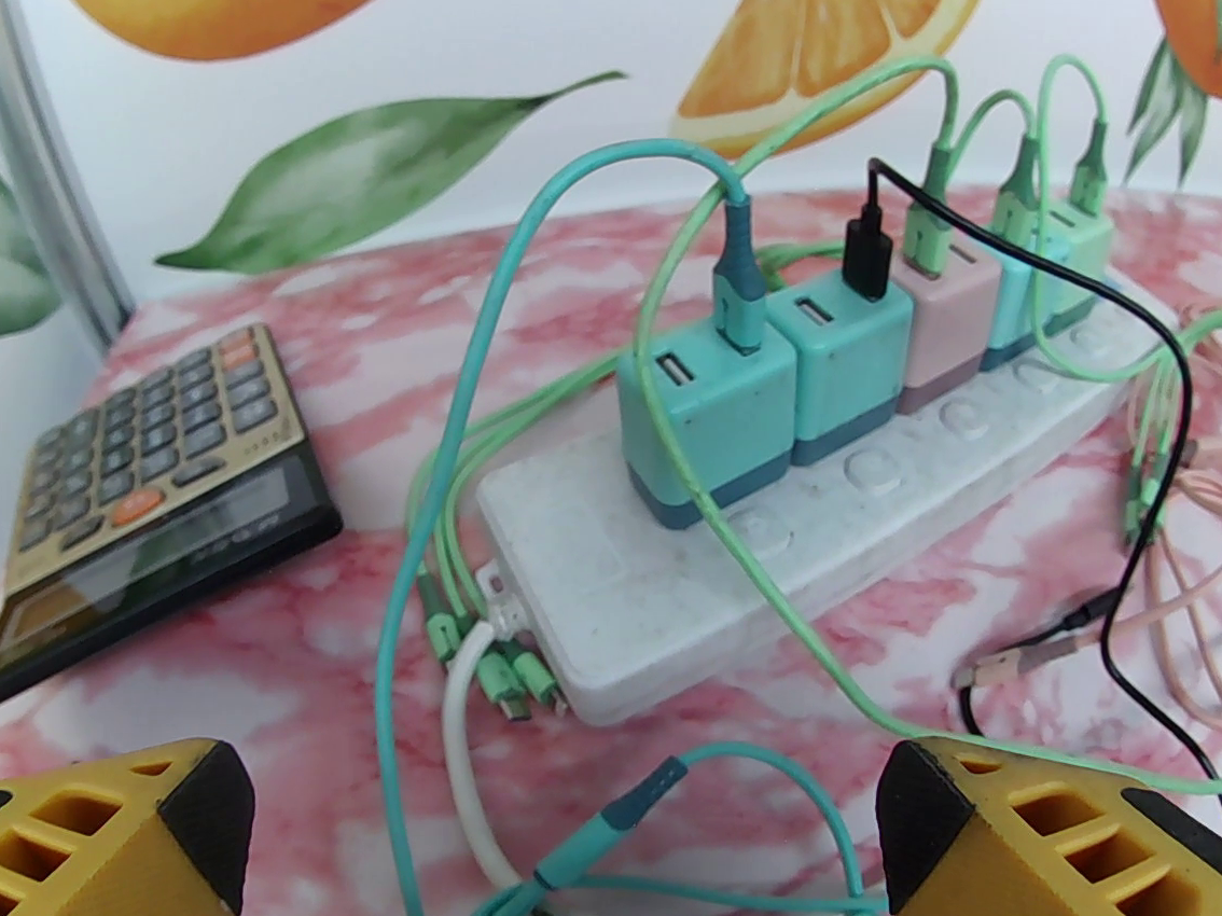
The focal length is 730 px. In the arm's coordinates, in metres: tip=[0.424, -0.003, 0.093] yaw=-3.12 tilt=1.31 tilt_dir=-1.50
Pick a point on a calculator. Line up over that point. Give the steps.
Calculator: pixel (158, 484)
Spot straight below the gripper: (575, 872)
Error right in the picture ≈ -0.148 m
Error up in the picture ≈ 0.133 m
Picture right, in the arm's axes = (cos(yaw), sin(yaw)) = (cos(-3.12), sin(-3.12)) = (-1.000, -0.022)
Picture up, in the arm's axes = (-sin(yaw), cos(yaw)) = (0.022, -1.000)
Move = error right × picture right + error up × picture up = -0.148 × (-1.000, -0.022) + 0.133 × (0.022, -1.000) = (0.151, -0.130) m
New position = tip + move = (0.424, -0.003) + (0.151, -0.130) = (0.575, -0.133) m
Length of the move = √(0.151² + (-0.130)²) = 0.199 m
Lined up already (within 0.02 m)? 0.199 ≥ 0.02, so no
